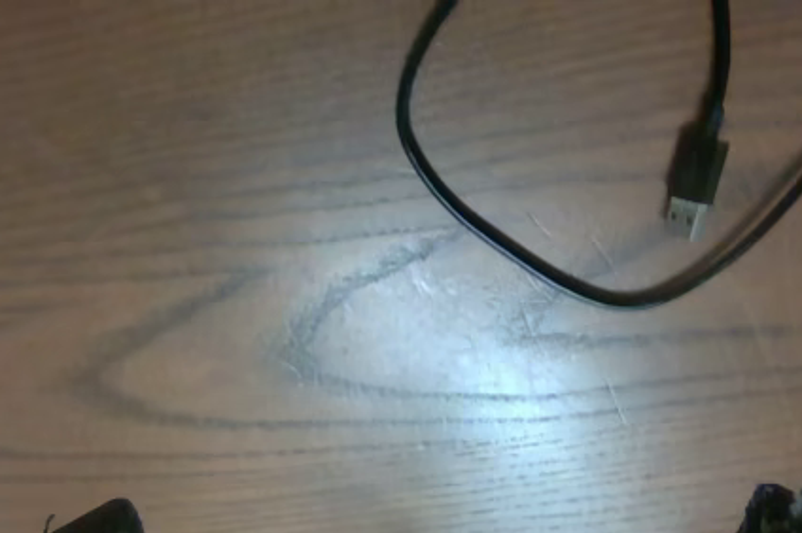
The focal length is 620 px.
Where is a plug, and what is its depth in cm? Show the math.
Position in the image: (700, 157)
Edge pixels: (679, 231), (707, 128)
Size in pixels = √((707 − 679)² + (231 − 128)²) = 107 px
Physical size ≈ 3.6 cm
Distance = focal length × physical size / size in pixels = 620 × 3.6 / 107 = 20.9 cm
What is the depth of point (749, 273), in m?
0.229
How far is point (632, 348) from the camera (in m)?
0.247
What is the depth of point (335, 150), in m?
0.220
